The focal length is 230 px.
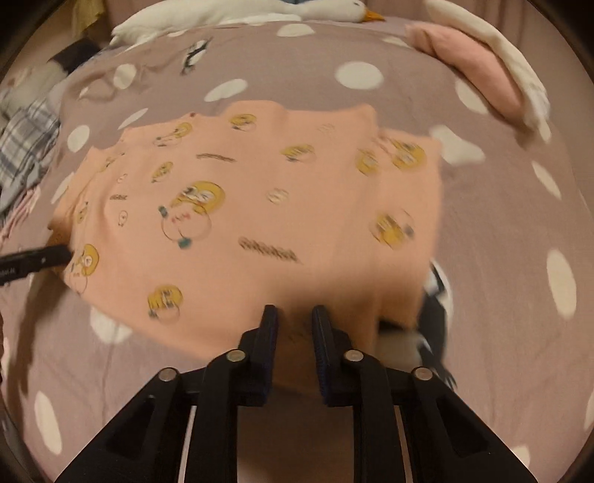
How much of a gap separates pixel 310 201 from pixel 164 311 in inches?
4.33

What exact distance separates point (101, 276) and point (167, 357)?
7.9 centimetres

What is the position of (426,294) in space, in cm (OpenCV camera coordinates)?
(7.6, 2.3, 11.7)

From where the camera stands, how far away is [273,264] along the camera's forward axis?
0.12 metres

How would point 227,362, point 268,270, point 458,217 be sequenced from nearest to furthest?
point 227,362 < point 268,270 < point 458,217

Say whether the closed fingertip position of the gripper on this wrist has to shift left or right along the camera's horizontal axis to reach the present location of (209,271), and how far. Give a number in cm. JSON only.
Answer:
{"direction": "left", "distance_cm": 4.9}

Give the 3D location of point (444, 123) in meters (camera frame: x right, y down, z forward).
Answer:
(0.175, -0.155, 0.197)

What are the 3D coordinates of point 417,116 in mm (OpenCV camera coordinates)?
(141, -161, 204)

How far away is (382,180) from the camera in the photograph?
138 mm

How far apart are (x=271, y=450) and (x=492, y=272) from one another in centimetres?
17.5

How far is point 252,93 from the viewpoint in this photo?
25.2cm

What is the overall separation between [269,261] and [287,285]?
1.6 cm

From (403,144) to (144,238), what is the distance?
199 millimetres

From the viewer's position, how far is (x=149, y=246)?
0.411 feet

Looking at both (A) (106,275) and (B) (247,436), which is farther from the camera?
(A) (106,275)

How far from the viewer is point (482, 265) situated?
120 mm

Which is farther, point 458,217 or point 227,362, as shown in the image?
point 458,217

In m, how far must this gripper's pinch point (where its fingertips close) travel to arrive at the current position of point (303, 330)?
0.02

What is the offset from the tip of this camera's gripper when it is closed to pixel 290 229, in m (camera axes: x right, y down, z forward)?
(-0.004, -0.051, 0.000)

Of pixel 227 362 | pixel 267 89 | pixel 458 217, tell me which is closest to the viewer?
pixel 227 362

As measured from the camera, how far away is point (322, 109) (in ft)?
0.71

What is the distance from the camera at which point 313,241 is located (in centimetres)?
12.6

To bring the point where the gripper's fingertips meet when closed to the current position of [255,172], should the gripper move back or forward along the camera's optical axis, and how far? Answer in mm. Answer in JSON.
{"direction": "forward", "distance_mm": 21}

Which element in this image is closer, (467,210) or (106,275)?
(106,275)

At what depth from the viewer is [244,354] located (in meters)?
0.08

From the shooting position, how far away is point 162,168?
0.15m

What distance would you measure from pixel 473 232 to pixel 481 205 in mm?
35
